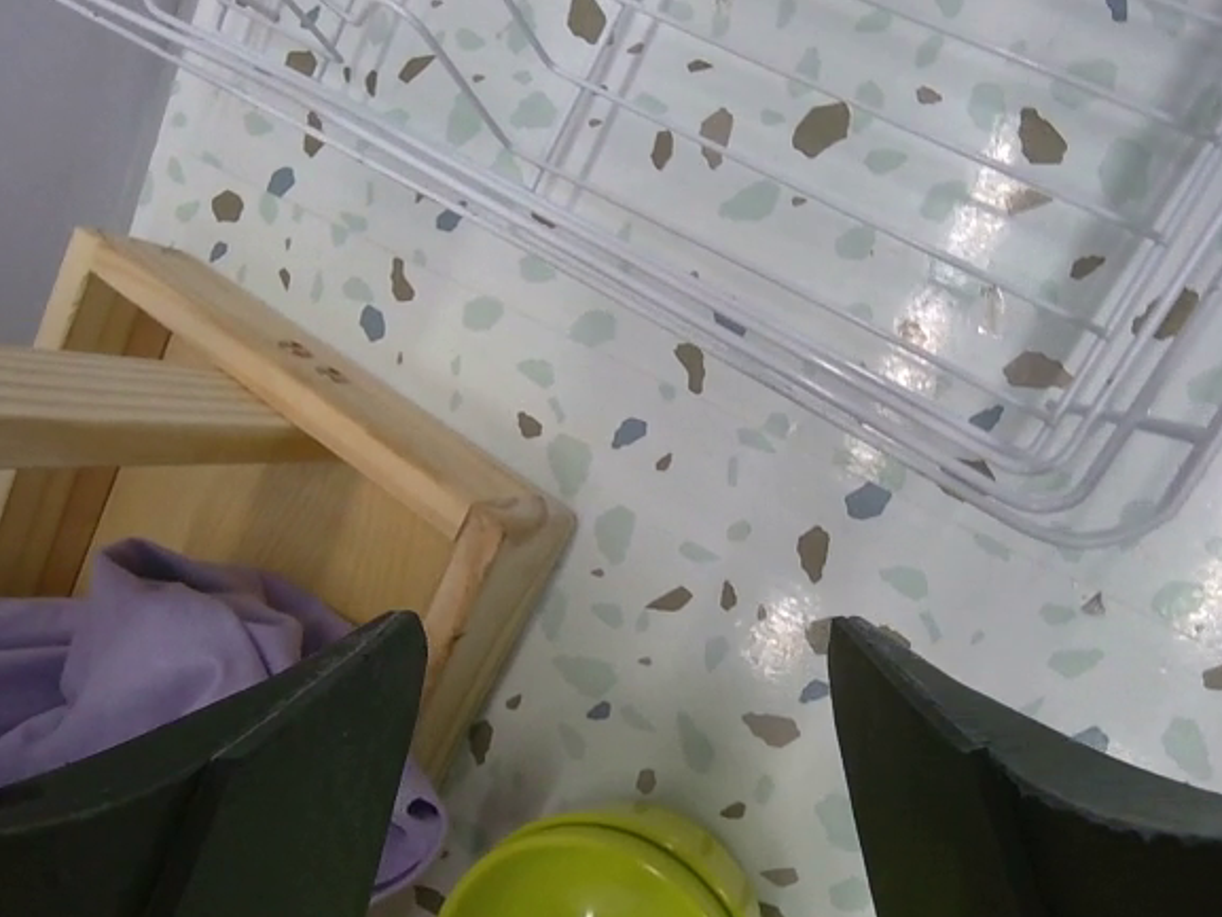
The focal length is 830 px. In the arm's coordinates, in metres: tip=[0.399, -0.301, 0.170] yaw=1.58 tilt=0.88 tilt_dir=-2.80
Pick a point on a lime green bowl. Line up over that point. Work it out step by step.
Lime green bowl: pixel (596, 911)
Going straight down, the gripper lands at: (804, 553)
Error right in the picture ~ -0.067 m
Error up in the picture ~ -0.127 m
Picture right, in the arm's axes = (cos(yaw), sin(yaw)) = (cos(1.58), sin(1.58)) = (-0.009, 1.000)
Picture up, in the arm's axes = (-sin(yaw), cos(yaw)) = (-1.000, -0.009)
Move = error right * picture right + error up * picture up = -0.067 * (-0.009, 1.000) + (-0.127) * (-1.000, -0.009) = (0.128, -0.066) m
New position = tip + move = (0.399, -0.301) + (0.128, -0.066) = (0.527, -0.367) m
Length of the move = sqrt(0.128**2 + (-0.066)**2) = 0.144 m
Lined up before moving (within 0.02 m)? 0.144 >= 0.02, so no
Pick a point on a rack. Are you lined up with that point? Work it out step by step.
Rack: pixel (827, 234)
Going straight down, the gripper lands at: (804, 553)
Error right in the picture ~ 0.007 m
Error up in the picture ~ 0.111 m
Picture right, in the arm's axes = (cos(yaw), sin(yaw)) = (cos(1.58), sin(1.58)) = (-0.009, 1.000)
Picture up, in the arm's axes = (-sin(yaw), cos(yaw)) = (-1.000, -0.009)
Move = error right * picture right + error up * picture up = 0.007 * (-0.009, 1.000) + 0.111 * (-1.000, -0.009) = (-0.111, 0.006) m
New position = tip + move = (0.399, -0.301) + (-0.111, 0.006) = (0.288, -0.295) m
Length of the move = sqrt((-0.111)**2 + 0.006**2) = 0.111 m
Lined up (within 0.02 m)? 0.111 >= 0.02, so no
